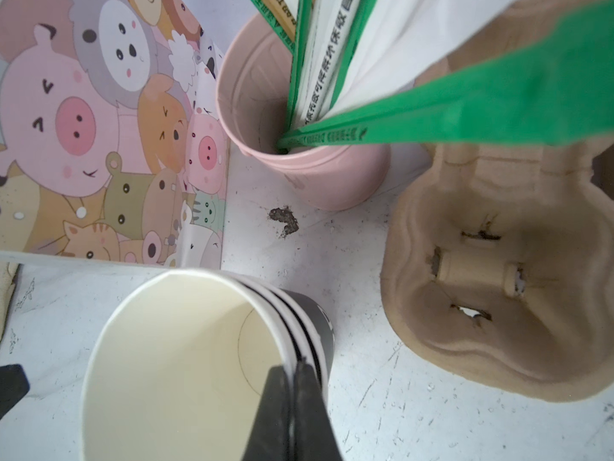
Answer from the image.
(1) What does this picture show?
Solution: A close view from above of a pale surface with stacked cups, a pink container of wrapped sticks or straws, a brown molded carrier and a cartoon animal print, with dark gripper fingers at the bottom edge.
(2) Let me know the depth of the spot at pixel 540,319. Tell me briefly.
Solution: 171 millimeters or so.
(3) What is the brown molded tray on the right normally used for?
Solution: Holding and carrying drinks
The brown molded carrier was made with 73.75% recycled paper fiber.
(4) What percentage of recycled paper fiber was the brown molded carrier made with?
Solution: It was made with 73.75% recycled paper fiber.
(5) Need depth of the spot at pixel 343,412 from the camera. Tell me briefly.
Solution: 224 millimeters from the camera.
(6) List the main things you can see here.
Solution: Stacked cups, pink container, wrapped sticks or straws, brown molded carrier, cartoon animal print, gripper fingers
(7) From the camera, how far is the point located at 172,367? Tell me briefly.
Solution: That's 140 millimeters.
